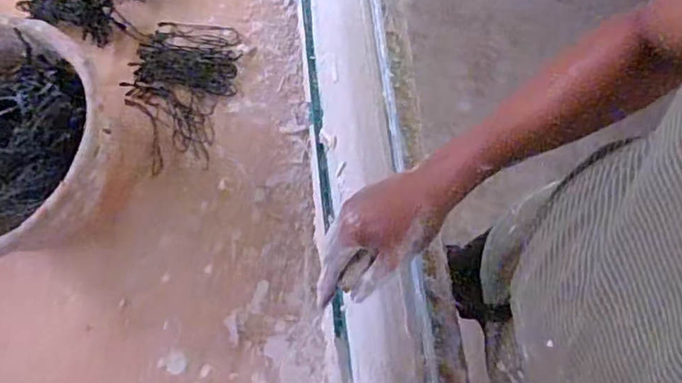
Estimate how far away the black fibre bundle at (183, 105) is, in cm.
75.5
